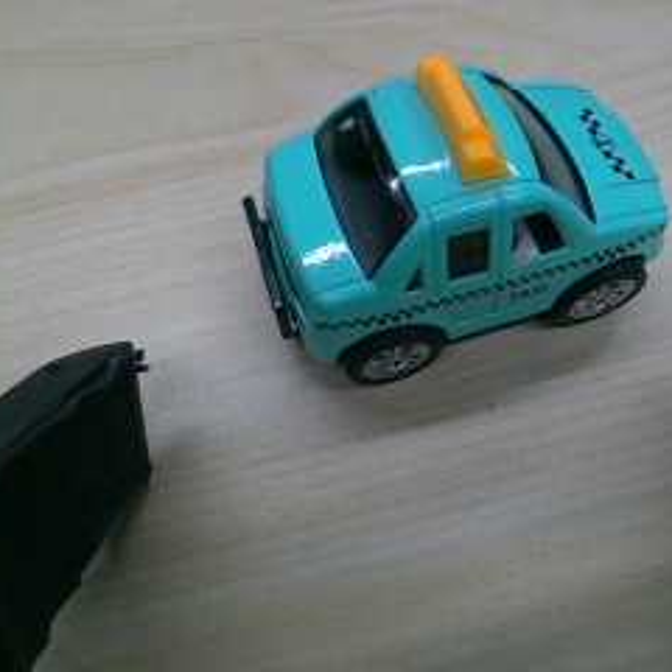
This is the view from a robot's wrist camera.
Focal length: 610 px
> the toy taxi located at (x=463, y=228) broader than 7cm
Nope
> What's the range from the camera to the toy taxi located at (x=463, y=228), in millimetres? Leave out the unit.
82
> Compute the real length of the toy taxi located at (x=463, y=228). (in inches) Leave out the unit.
2.6
